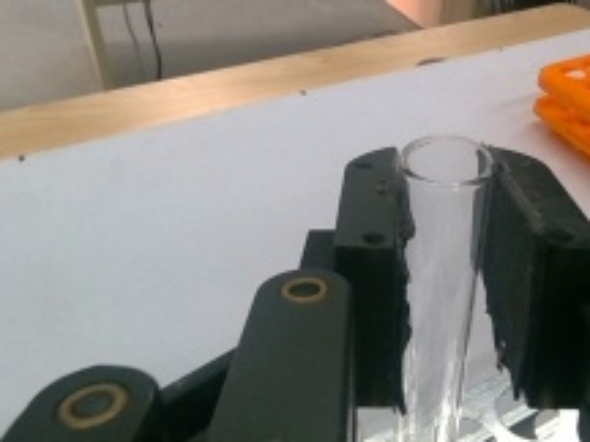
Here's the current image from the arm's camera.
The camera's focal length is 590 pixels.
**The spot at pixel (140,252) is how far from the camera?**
0.334 metres

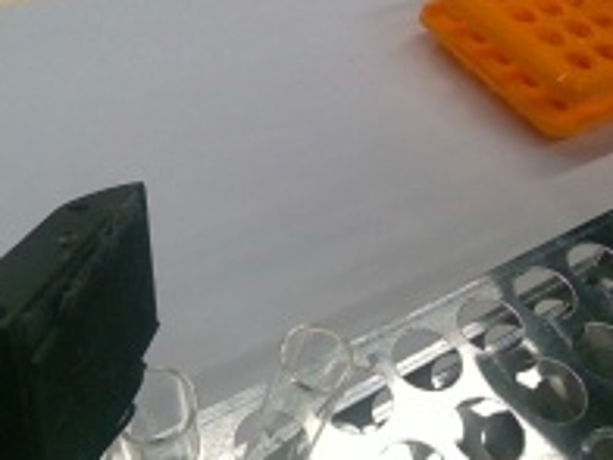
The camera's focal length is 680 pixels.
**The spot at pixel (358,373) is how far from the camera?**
0.172 metres

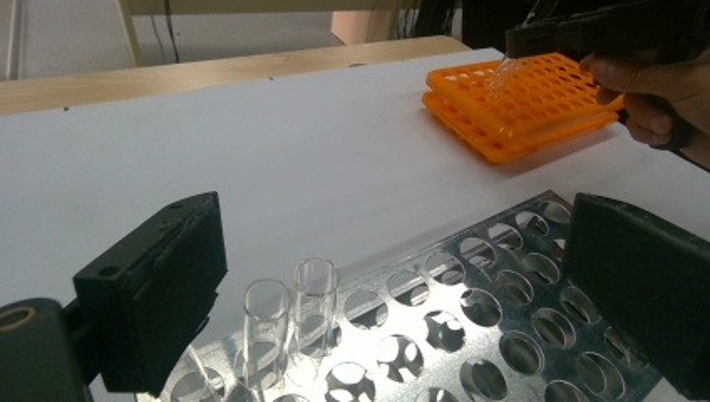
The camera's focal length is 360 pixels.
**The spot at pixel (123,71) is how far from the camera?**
0.421 metres

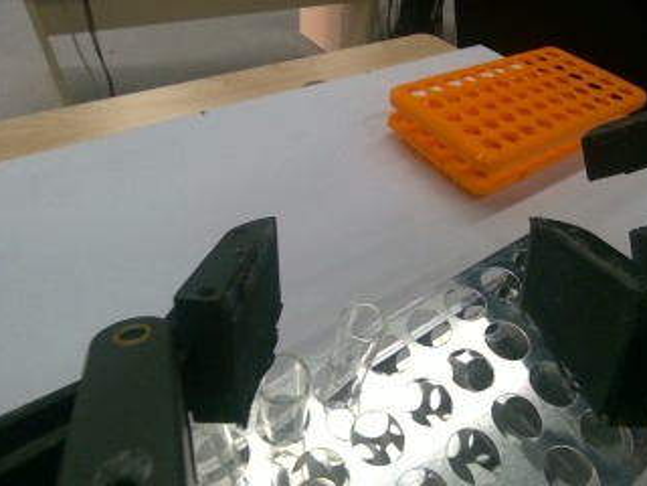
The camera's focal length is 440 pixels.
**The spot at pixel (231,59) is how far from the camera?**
2.027 metres

